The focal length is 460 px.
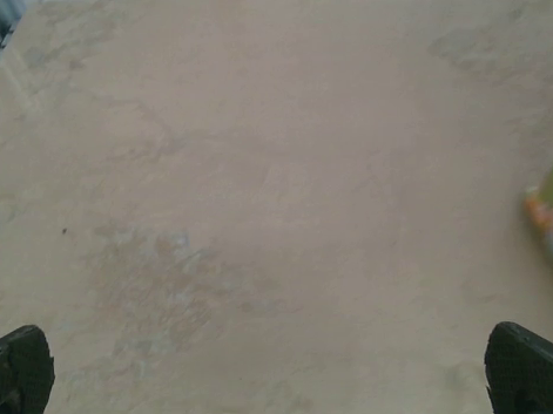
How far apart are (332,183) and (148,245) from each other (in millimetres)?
145

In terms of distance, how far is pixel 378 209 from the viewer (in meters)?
0.34

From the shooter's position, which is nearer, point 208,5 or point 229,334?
point 229,334

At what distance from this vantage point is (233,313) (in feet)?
0.97

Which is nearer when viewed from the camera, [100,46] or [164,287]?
[164,287]

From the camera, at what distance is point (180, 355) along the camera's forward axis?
281 millimetres

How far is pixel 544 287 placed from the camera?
0.975 feet

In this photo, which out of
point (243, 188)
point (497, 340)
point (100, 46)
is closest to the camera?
point (497, 340)

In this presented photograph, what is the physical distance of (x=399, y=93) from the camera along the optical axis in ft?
1.35

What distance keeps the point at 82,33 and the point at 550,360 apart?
21.12 inches

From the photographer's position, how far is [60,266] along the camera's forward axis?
1.053ft

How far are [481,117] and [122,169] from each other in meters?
0.30

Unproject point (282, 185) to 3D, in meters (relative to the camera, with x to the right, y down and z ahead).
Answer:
(0.004, -0.016, 0.355)

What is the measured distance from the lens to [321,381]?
0.27 meters

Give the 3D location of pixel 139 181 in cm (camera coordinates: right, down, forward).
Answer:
(-11.1, -2.1, 36.4)

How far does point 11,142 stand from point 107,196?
12.2cm

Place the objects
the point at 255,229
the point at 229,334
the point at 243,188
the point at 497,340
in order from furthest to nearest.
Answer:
1. the point at 243,188
2. the point at 255,229
3. the point at 229,334
4. the point at 497,340

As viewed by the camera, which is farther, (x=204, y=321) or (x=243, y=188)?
(x=243, y=188)

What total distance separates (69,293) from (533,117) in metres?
0.39

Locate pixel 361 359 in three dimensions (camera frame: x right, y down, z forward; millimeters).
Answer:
(50, 90, 276)

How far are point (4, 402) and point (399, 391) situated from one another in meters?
0.23

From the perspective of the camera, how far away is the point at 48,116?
41.5 centimetres

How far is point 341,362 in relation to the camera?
27.5 cm
